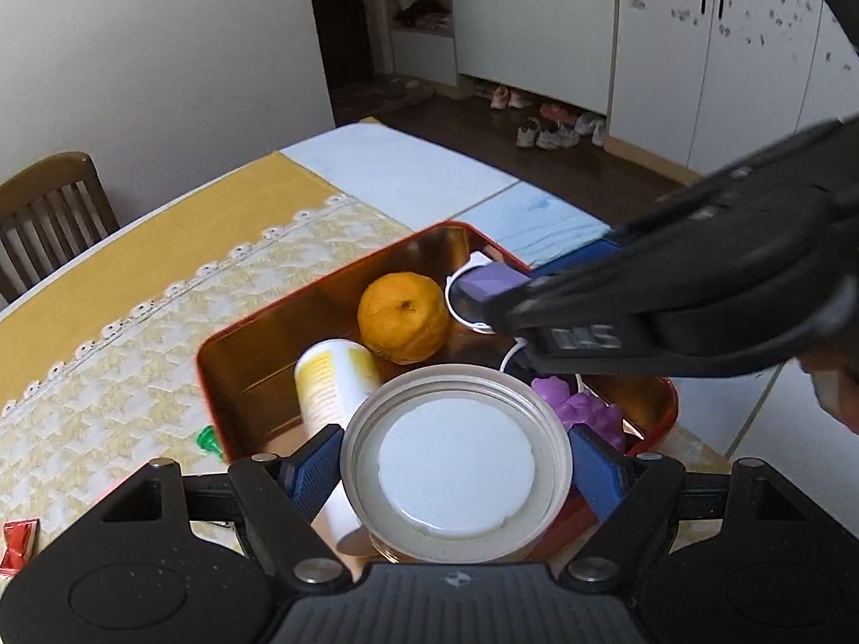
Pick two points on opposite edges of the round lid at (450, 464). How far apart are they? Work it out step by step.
Physical size ≈ 6.8 cm
Endpoints: (340, 464), (573, 464)
Size in pixels = 573 - 340 = 233 px
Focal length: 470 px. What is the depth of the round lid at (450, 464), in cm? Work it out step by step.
Distance from the camera = focal length × physical size / size in pixels = 470 × 6.8 / 233 = 13.7 cm
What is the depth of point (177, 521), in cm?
6.7
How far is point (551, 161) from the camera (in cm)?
197.3
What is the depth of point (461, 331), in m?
0.275
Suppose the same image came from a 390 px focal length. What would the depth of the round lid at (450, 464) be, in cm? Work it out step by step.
Distance from the camera = focal length × physical size / size in pixels = 390 × 6.8 / 233 = 11.4 cm
